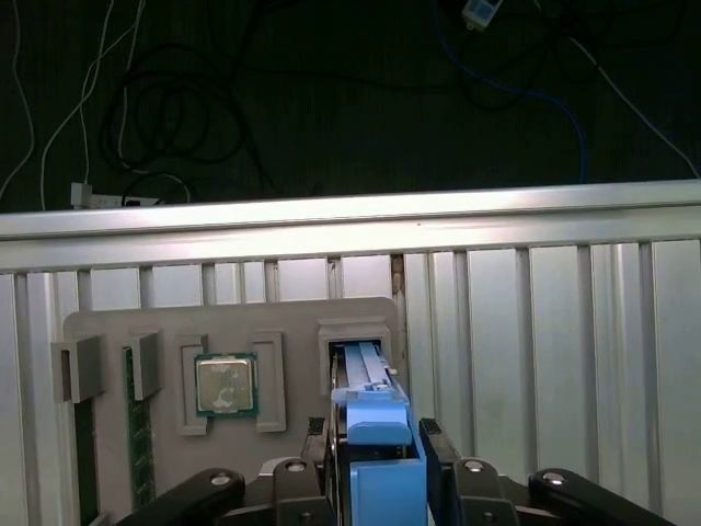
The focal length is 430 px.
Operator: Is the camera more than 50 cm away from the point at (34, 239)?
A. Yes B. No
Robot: B.
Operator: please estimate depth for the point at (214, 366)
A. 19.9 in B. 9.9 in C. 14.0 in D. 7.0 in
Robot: B.
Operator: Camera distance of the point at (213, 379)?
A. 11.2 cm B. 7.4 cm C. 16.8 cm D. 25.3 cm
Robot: D.
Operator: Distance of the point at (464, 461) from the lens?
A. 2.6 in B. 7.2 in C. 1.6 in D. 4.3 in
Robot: D.
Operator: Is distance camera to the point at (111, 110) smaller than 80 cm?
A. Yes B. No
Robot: B.
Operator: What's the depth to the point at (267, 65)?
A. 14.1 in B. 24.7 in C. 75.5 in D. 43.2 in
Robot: D.
